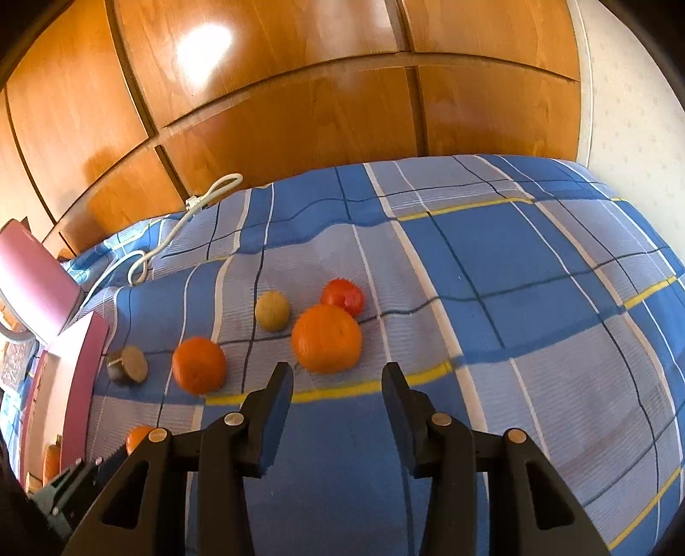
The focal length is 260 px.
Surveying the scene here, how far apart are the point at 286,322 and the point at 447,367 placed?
0.363 ft

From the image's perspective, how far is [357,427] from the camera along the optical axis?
0.13 meters

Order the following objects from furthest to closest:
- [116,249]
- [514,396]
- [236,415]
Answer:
[116,249] > [514,396] > [236,415]

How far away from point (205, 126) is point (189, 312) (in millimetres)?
280

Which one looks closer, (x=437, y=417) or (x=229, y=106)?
(x=437, y=417)

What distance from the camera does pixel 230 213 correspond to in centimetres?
31.9

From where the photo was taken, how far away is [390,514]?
0.09 m

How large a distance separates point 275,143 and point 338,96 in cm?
11.3

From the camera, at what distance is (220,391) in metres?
0.16

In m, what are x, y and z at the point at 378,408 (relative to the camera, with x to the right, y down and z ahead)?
(0.022, 0.059, 0.132)

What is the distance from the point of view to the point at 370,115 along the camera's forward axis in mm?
304

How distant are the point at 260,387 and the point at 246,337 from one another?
1.82 inches

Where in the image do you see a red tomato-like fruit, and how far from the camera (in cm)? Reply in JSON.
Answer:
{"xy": [342, 297], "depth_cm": 16.0}

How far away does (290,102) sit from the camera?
0.28 meters

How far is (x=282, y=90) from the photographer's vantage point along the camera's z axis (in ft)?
0.88

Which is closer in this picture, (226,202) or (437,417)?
(437,417)

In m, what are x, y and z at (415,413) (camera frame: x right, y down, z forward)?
(0.027, 0.039, 0.081)

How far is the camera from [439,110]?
294mm

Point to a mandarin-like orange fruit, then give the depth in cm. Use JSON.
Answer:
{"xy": [327, 337], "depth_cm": 13.9}
